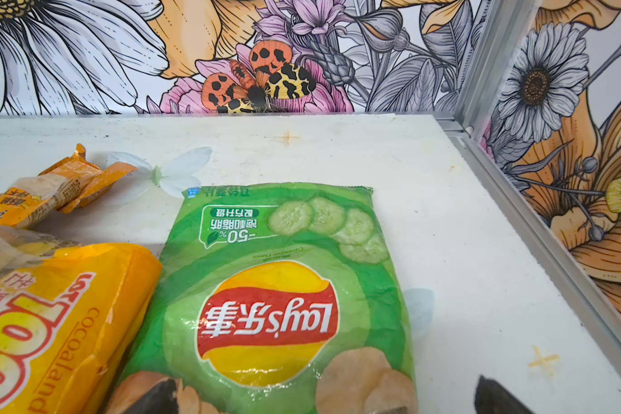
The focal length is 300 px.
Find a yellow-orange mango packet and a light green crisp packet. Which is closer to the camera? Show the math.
Yellow-orange mango packet: at (21, 311), depth ≈ 13.6 cm
Light green crisp packet: at (277, 320), depth ≈ 17.7 cm
Depths: 13.6 < 17.7
Closer to the camera: yellow-orange mango packet
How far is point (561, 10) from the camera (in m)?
0.325
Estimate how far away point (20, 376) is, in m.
0.123
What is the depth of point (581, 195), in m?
0.312
